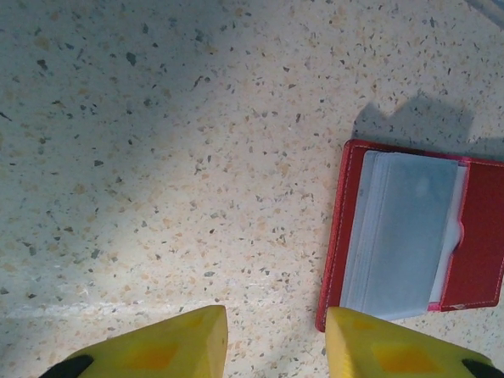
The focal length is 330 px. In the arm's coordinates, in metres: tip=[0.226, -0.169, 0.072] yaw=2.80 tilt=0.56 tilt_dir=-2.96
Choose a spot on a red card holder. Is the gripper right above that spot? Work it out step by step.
Red card holder: at (495, 184)
Going straight down, the gripper lands at: (209, 253)
Offset right in the picture ≈ 0.191 m
Offset up in the picture ≈ 0.020 m
Picture right, in the arm's axes = (cos(yaw), sin(yaw)) = (cos(2.80), sin(2.80)) = (-0.942, 0.335)
Picture up, in the arm's axes = (-sin(yaw), cos(yaw)) = (-0.335, -0.942)
Move = offset right · picture right + offset up · picture up = 0.191 · (-0.942, 0.335) + 0.020 · (-0.335, -0.942) = (-0.187, 0.045) m
Goal = tip + move = (0.226, -0.169) + (-0.187, 0.045) = (0.039, -0.124) m
Length of the move = √((-0.187)² + 0.045²) = 0.192 m
Lined up (within 0.02 m)? 0.192 ≥ 0.02, so no
